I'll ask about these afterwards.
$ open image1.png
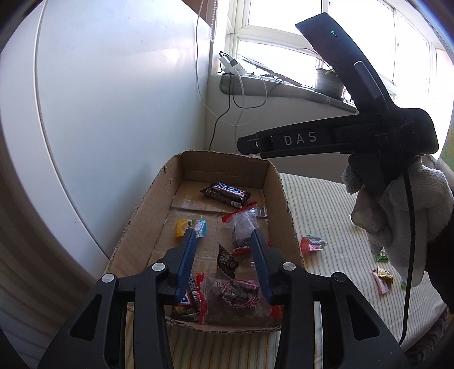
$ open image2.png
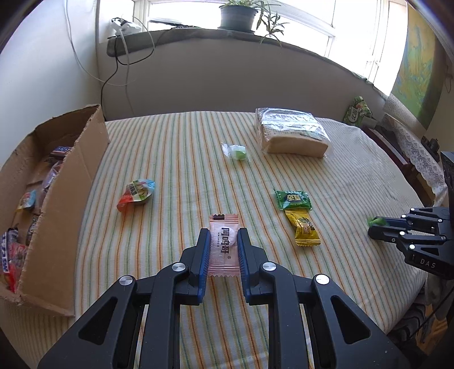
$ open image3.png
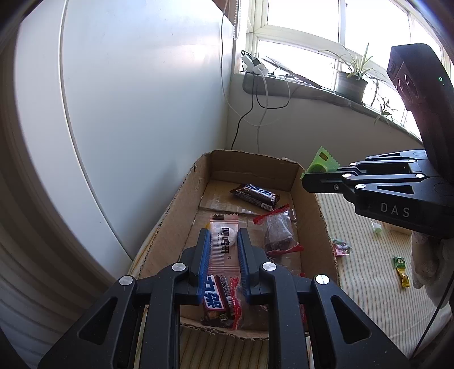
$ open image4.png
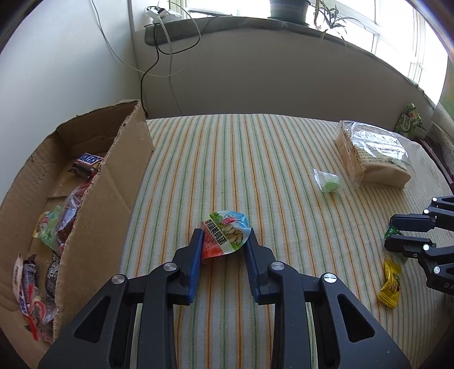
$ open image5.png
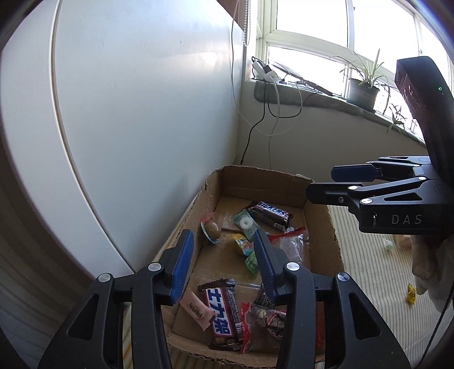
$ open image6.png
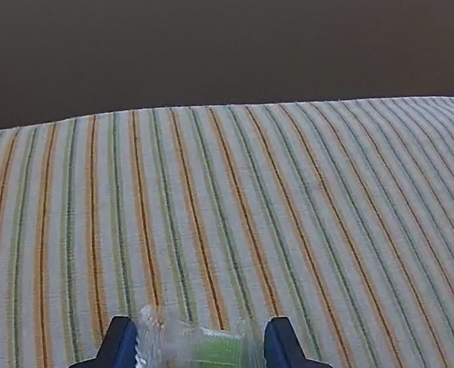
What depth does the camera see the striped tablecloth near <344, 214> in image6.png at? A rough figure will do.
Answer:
Around 166 millimeters.
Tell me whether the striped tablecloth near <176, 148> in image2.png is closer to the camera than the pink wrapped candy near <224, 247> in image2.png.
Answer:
No.
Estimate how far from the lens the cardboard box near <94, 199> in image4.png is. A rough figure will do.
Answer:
79 millimeters, roughly.
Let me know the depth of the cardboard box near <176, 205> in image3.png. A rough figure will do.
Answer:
Its depth is about 193 millimeters.
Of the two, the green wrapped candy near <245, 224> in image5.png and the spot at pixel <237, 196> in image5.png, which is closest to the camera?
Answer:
That would be the green wrapped candy near <245, 224> in image5.png.
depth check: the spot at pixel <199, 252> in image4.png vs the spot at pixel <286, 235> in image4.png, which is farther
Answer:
The spot at pixel <286, 235> in image4.png, it's more distant.
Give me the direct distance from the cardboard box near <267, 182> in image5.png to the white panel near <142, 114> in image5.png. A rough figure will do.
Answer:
Somewhere around 216 millimeters.
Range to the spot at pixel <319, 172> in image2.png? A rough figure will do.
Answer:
I'd say 223 millimeters.
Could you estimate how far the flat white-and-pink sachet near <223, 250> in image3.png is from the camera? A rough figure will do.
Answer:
Roughly 115 millimeters from the viewpoint.
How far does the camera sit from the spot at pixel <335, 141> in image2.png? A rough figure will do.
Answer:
Roughly 300 millimeters from the viewpoint.
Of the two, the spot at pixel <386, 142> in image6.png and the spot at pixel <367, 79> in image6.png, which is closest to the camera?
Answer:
The spot at pixel <386, 142> in image6.png, I think.
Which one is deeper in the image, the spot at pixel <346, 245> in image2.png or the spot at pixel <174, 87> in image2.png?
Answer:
the spot at pixel <174, 87> in image2.png
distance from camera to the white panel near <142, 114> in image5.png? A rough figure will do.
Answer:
About 148 millimeters.
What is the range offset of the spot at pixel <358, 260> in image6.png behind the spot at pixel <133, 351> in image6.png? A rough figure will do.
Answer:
Close to 43 millimeters.
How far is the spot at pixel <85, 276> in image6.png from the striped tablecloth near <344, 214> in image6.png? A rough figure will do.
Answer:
About 104 millimeters, straight-line.
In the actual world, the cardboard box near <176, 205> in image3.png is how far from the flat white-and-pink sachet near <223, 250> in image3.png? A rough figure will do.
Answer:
Estimated: 98 millimeters.
